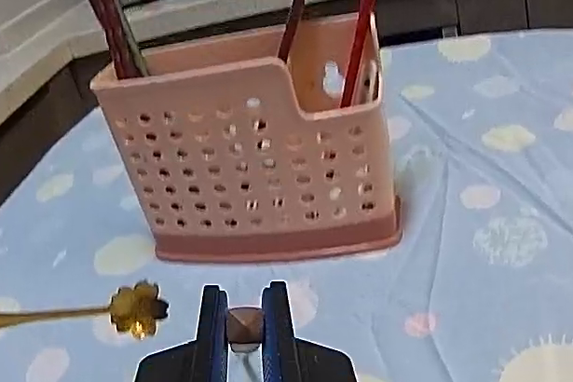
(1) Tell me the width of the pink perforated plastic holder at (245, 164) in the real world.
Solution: Approx. 7.1 inches.
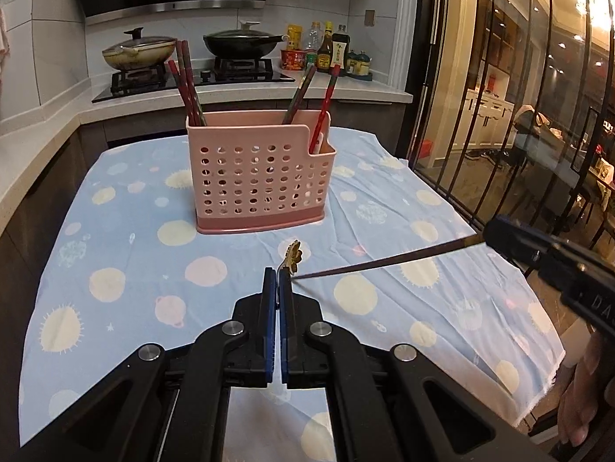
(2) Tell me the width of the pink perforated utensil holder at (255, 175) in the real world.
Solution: Approx. 7.0 inches.
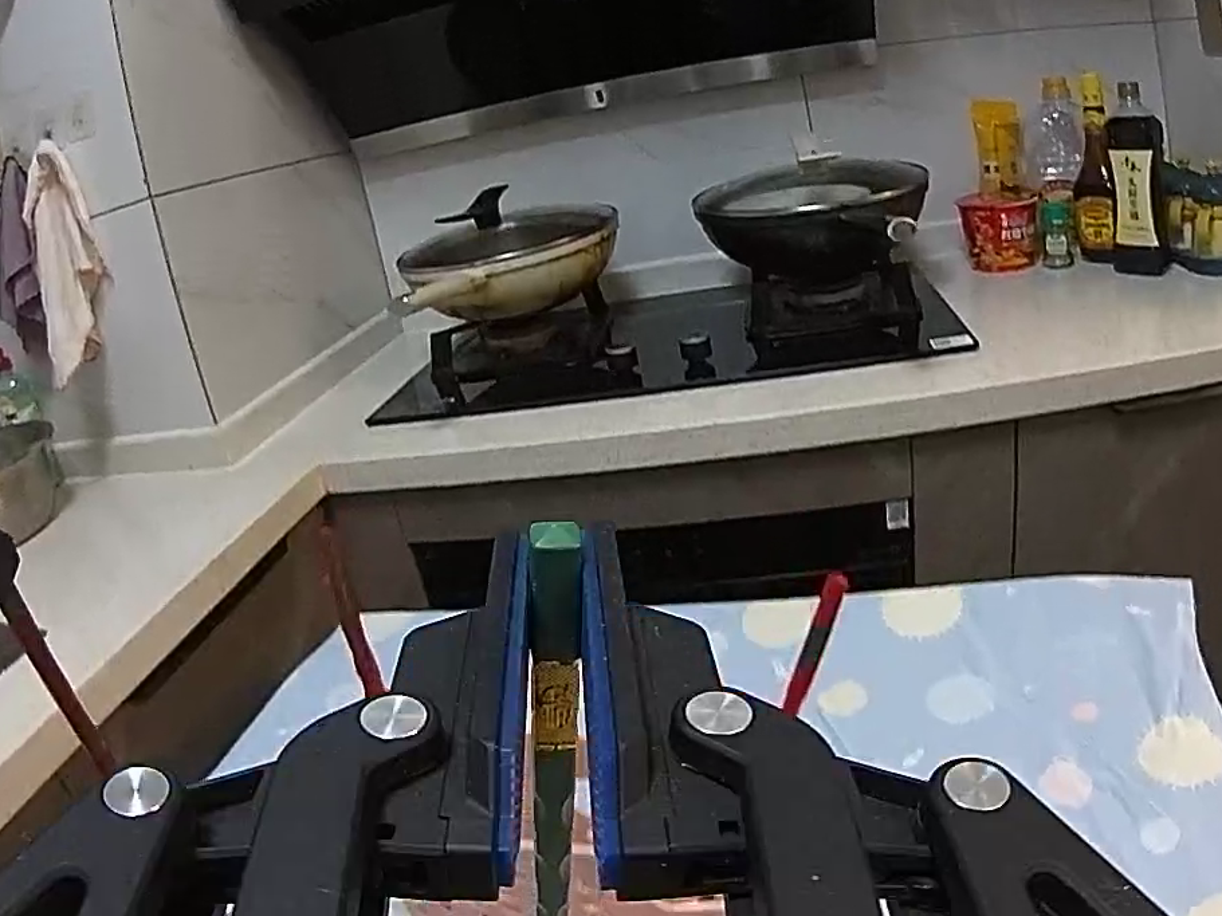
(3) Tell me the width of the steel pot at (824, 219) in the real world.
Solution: Approx. 6.6 inches.
